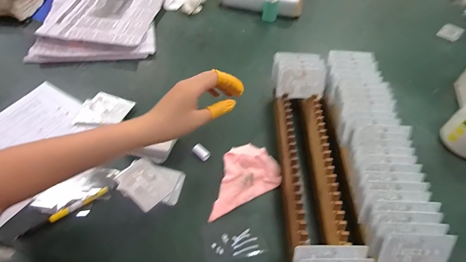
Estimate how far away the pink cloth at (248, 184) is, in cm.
46.7
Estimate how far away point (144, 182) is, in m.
0.449
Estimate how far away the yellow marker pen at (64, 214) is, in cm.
42.3
